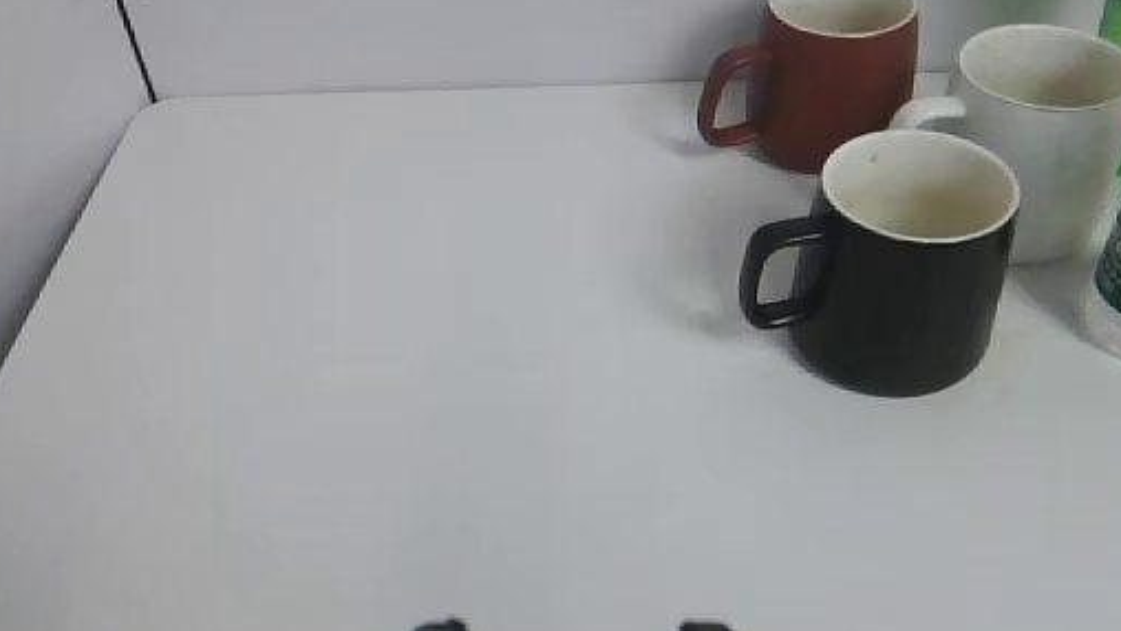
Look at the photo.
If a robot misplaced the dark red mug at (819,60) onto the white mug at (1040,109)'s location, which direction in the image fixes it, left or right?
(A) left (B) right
A

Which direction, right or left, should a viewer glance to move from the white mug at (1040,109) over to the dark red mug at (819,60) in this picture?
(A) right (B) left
B

